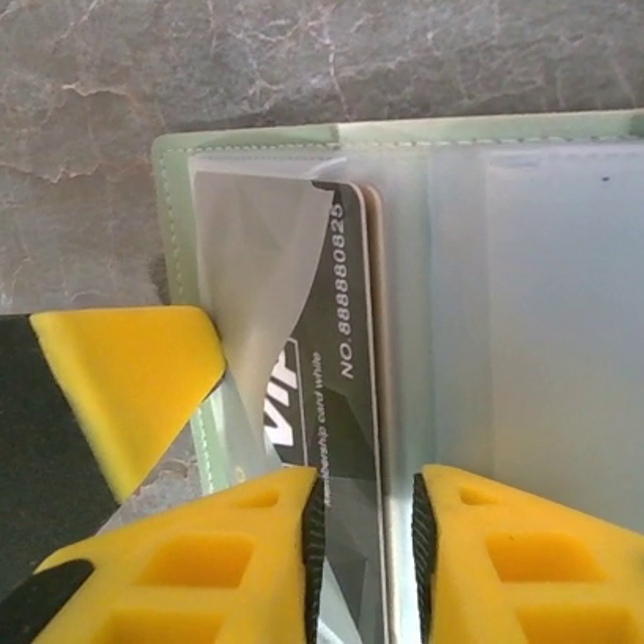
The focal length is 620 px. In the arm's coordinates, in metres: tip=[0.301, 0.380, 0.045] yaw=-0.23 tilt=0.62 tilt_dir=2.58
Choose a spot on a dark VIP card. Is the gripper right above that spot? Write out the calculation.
Dark VIP card: at (337, 312)
Where the gripper would land: (404, 460)
Gap right in the image ≈ -0.013 m
Gap up in the image ≈ 0.023 m
Image right, in the arm's axes = (cos(yaw), sin(yaw)) = (cos(-0.23), sin(-0.23)) = (0.974, -0.228)
Image up, in the arm's axes = (-sin(yaw), cos(yaw)) = (0.228, 0.974)
Move = gap right × image right + gap up × image up = -0.013 × (0.974, -0.228) + 0.023 × (0.228, 0.974) = (-0.007, 0.025) m
Goal = tip + move = (0.301, 0.380) + (-0.007, 0.025) = (0.294, 0.405) m
Length of the move = √((-0.007)² + 0.025²) = 0.026 m
Lined up (within 0.02 m)? 0.026 ≥ 0.02, so no
